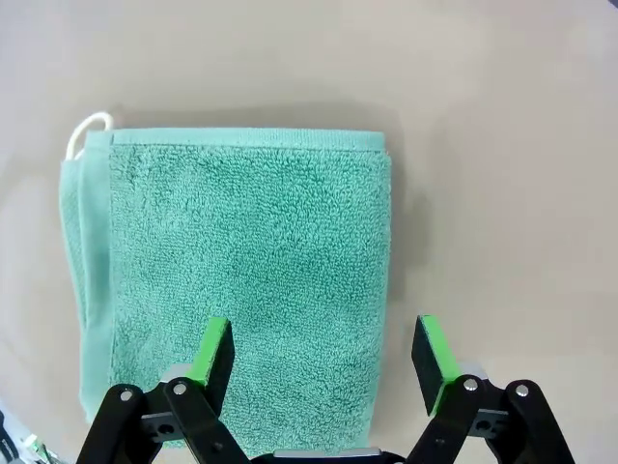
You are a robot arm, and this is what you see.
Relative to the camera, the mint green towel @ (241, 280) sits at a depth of 15 centimetres.
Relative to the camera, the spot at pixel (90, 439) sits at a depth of 7 centimetres.
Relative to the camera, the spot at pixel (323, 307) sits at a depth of 14 centimetres.
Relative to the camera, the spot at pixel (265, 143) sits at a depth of 13 centimetres.
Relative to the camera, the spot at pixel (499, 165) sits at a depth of 14 centimetres.
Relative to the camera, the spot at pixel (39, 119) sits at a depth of 18 centimetres.
